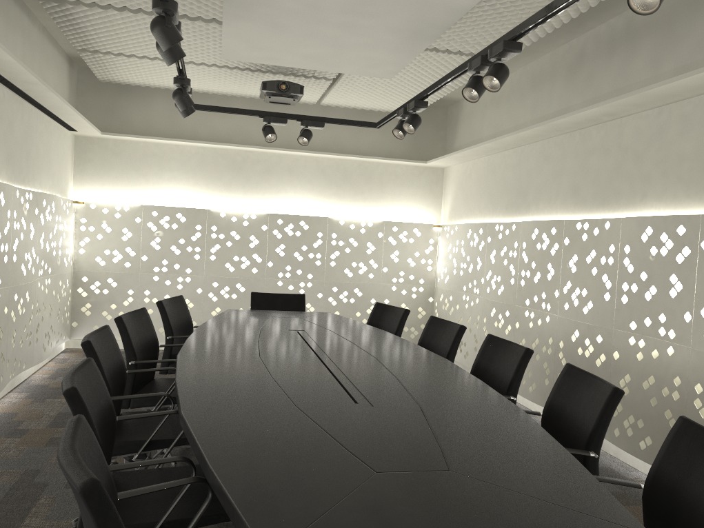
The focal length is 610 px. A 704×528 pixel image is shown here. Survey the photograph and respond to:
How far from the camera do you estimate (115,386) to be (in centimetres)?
253

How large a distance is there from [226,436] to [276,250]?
15.4 feet

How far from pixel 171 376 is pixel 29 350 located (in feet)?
3.46

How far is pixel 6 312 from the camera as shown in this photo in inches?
155

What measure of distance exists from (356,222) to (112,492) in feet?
16.5

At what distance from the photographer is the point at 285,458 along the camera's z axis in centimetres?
146

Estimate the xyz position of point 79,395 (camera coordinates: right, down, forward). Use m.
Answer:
(-0.71, 0.34, 1.60)

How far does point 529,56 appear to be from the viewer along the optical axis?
4.68 m

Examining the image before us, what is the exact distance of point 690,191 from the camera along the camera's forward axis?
313cm

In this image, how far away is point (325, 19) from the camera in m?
2.71

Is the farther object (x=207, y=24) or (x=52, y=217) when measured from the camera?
(x=52, y=217)

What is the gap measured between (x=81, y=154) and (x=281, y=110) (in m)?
1.96

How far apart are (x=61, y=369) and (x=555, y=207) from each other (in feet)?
13.4

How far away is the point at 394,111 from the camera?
4.22 metres

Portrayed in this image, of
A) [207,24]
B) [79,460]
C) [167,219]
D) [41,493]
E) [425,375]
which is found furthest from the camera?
[167,219]

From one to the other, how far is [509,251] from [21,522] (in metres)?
3.74

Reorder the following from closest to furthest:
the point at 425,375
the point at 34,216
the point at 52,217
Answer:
the point at 425,375
the point at 34,216
the point at 52,217

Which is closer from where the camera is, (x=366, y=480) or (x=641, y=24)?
(x=366, y=480)

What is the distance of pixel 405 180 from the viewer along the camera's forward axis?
6.49 metres

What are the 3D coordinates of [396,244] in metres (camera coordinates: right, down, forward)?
(0.46, -0.20, 6.35)

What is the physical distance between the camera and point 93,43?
4422mm

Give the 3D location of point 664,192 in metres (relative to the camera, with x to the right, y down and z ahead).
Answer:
(1.69, -0.39, 3.32)

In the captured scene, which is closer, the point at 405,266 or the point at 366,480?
the point at 366,480
